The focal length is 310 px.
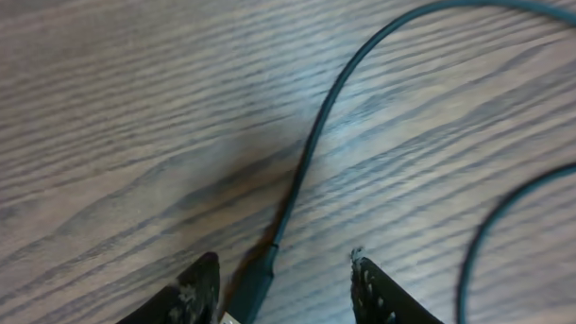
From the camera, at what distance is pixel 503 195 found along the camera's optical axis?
0.14m

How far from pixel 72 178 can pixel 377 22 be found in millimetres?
161

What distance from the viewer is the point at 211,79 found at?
0.14 m

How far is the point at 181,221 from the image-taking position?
0.14m

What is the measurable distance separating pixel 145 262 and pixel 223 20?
11.9 centimetres

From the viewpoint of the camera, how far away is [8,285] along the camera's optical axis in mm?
146

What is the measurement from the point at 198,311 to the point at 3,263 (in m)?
0.13

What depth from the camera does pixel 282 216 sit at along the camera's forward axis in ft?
0.47

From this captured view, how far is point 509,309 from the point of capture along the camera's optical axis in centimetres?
14.5

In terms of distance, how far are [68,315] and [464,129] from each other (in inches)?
8.18

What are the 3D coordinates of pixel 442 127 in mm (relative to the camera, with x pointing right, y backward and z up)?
(73, -143, 16)

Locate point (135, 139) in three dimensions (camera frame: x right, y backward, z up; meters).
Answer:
(-0.072, -0.144, 0.011)

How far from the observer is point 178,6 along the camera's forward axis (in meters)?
0.14

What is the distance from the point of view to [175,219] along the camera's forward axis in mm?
144

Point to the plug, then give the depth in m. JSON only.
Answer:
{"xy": [253, 289], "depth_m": 0.137}
